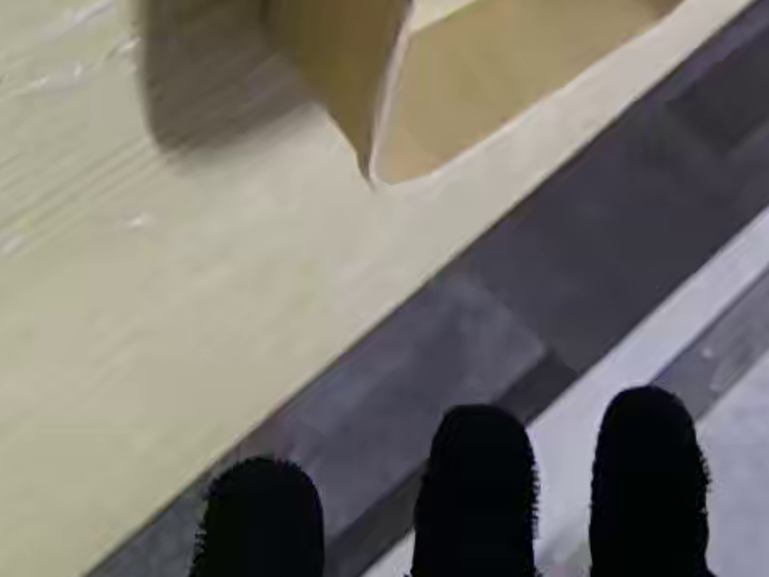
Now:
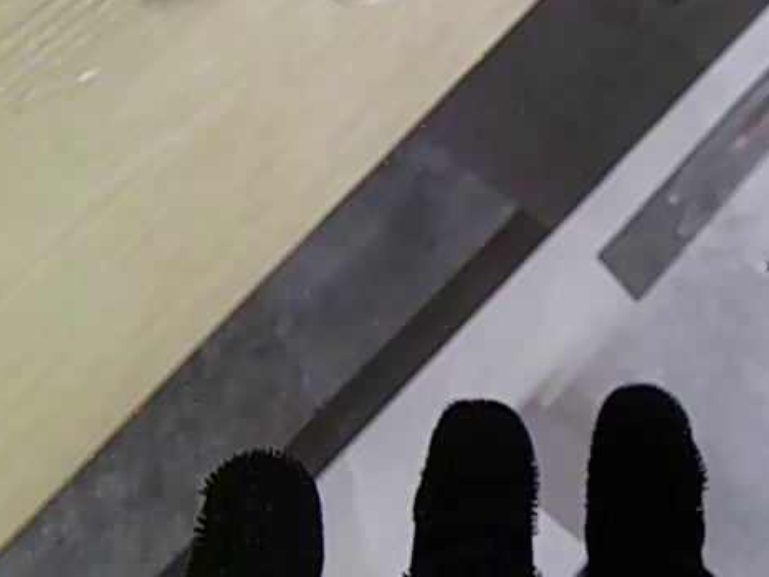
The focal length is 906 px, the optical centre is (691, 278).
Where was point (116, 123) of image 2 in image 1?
[160, 263]
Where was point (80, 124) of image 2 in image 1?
[124, 266]
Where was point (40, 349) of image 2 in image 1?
[47, 476]
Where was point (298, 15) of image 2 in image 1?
[355, 162]
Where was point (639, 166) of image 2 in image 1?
[674, 315]
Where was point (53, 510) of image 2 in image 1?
out of view
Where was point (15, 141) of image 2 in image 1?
[56, 283]
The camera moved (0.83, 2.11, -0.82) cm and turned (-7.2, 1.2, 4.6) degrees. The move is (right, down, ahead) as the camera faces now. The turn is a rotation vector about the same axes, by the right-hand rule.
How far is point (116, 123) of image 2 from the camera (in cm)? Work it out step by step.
Same point in image 1: (160, 263)
Lens distortion: small
Corrected for the turn = (160, 263) rotated by (7.2, -1.2, -4.6) degrees = (126, 192)
Parallax in y = 192 - 123 = 69 px
Pixels from centre = 192 - 278 = -86 px
Depth = (focal length * move down - pixels from centre * move ahead) / parallax = (906 * 2.11 - (-86) * (-0.82)) / 69 = (1911.66 - 70.52) / 69 = 1841.14 / 69 = 26.7 cm
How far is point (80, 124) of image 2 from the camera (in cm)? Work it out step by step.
Same point in image 1: (124, 266)
Lens distortion: small
Corrected for the turn = (124, 266) rotated by (7.2, -1.2, -4.6) degrees = (90, 198)
Parallax in y = 198 - 124 = 74 px
Pixels from centre = 198 - 278 = -80 px
Depth = (focal length * move down - pixels from centre * move ahead) / parallax = (906 * 2.11 - (-80) * (-0.82)) / 74 = (1911.66 - 65.6) / 74 = 1846.06 / 74 = 24.9 cm
